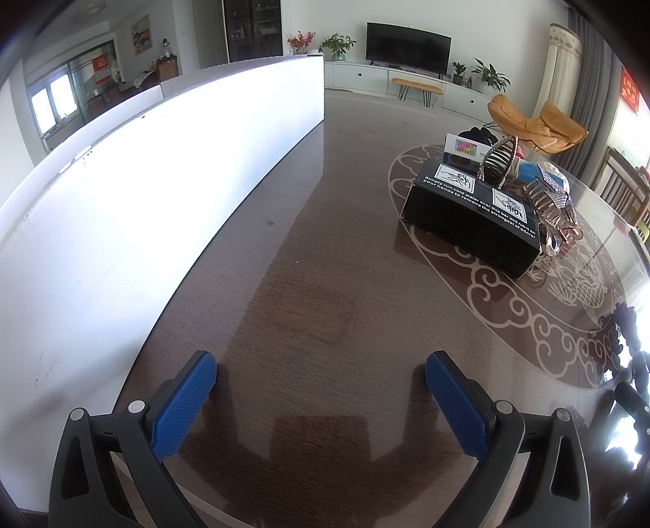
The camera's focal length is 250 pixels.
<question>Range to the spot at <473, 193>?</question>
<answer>Around 162 mm.</answer>
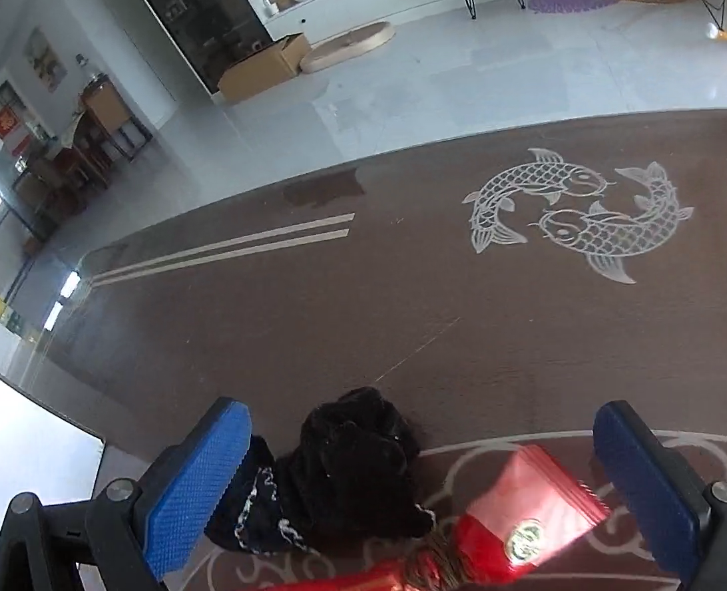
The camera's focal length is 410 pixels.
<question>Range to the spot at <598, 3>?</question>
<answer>Around 1403 mm.</answer>
